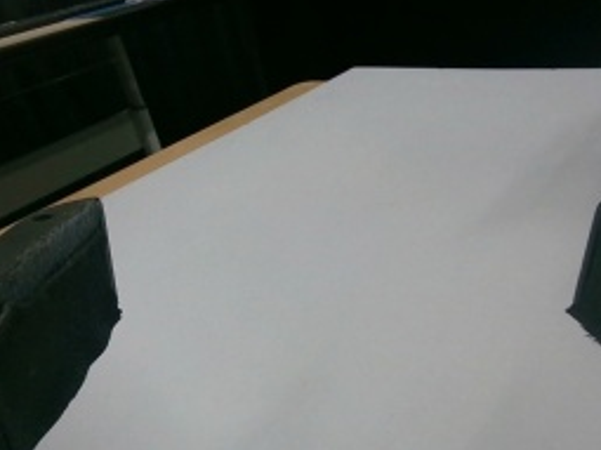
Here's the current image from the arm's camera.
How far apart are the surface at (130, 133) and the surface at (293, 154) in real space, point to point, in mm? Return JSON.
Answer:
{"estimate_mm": 1608}
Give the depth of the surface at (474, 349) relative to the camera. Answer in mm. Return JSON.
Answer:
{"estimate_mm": 225}
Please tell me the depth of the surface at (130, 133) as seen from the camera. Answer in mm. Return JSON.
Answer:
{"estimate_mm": 1919}
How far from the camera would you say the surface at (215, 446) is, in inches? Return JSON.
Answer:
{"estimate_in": 8.2}
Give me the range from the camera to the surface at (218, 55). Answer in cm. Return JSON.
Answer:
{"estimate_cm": 257.7}
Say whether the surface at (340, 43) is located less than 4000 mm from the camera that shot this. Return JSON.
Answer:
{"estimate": true}
